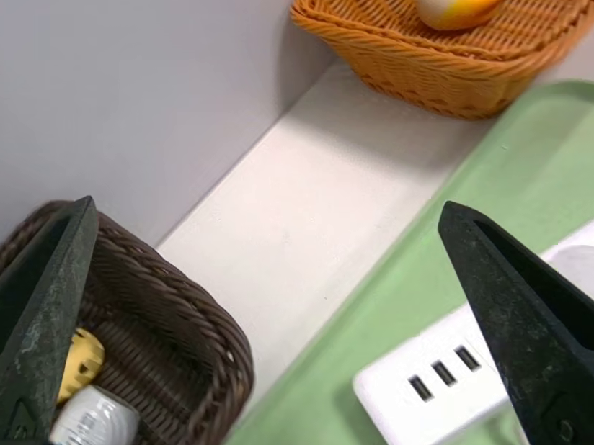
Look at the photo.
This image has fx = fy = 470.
What's the distance from my viewpoint to the yellow pasta spoon at (83, 356)? Answer in a sentence.
=> The camera is separated from the yellow pasta spoon at (83, 356) by 12.1 inches.
dist the pale tube at (94, 428) to the yellow pasta spoon at (83, 356)? Answer in a sentence.
=> The distance of the pale tube at (94, 428) from the yellow pasta spoon at (83, 356) is about 2.6 inches.
Of the two, the point at (188, 194) and the pale tube at (94, 428), which is closest to the camera? Answer in a sentence.
=> Out of the point at (188, 194) and the pale tube at (94, 428), closest to the camera is the pale tube at (94, 428).
Of the point at (294, 163) and the point at (491, 169), which sits deeper in the scene? Answer in a sentence.
=> Between the point at (294, 163) and the point at (491, 169), the greater distance from the camera belongs to the point at (294, 163).
Find the distance between the point at (250, 217) and the camera. Answer in a sentence.
=> Seen from the camera, the point at (250, 217) lies at a depth of 14.8 inches.
What's the distance from my viewpoint to the point at (370, 249)? Answer in a sentence.
=> The point at (370, 249) lies at roughly 13.2 inches from the camera.
